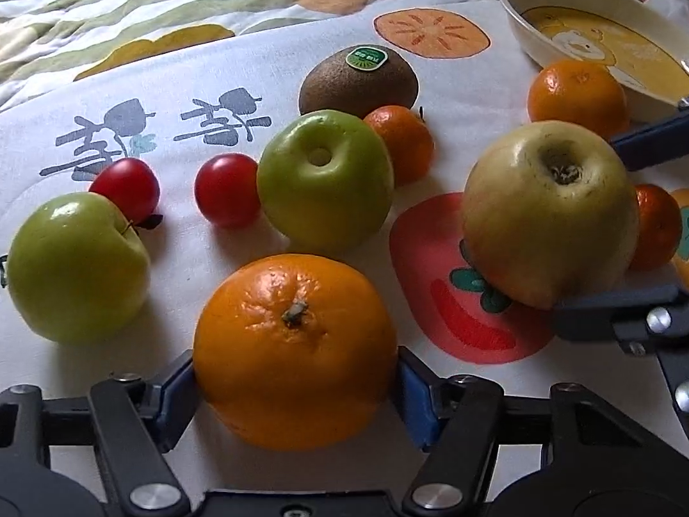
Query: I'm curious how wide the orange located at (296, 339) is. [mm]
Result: approx. 54 millimetres
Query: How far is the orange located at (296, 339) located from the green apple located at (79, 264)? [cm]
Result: approx. 8.1 centimetres
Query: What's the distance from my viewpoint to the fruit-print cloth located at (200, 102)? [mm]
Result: approx. 265 millimetres
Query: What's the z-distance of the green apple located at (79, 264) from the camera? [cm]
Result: approx. 14.7 centimetres
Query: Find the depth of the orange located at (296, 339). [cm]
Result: approx. 11.4 centimetres
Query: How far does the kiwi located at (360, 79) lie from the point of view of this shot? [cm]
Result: approx. 21.5 centimetres
